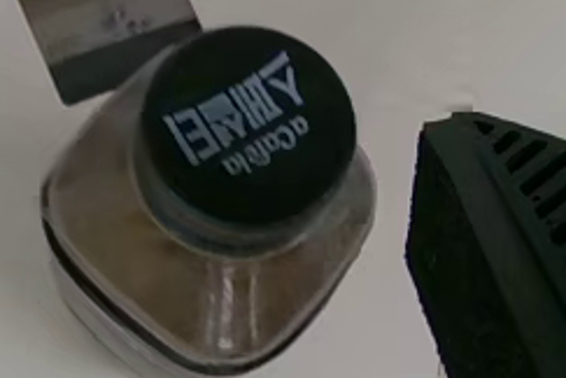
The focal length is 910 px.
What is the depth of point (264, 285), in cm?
17.2
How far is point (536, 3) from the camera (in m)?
0.373
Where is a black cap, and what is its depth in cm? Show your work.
Pixel: (250, 120)
Edges: (175, 54), (320, 199)
Apparent span = sqrt((320 - 175)^2 + (199 - 54)^2) = 205 px
Actual span ≈ 3.7 cm
Distance from the camera = focal length * actual span / apparent span = 910 * 3.7 / 205 = 16.4 cm
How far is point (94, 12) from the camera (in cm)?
35.1
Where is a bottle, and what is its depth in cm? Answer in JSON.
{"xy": [208, 204], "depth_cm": 15.3}
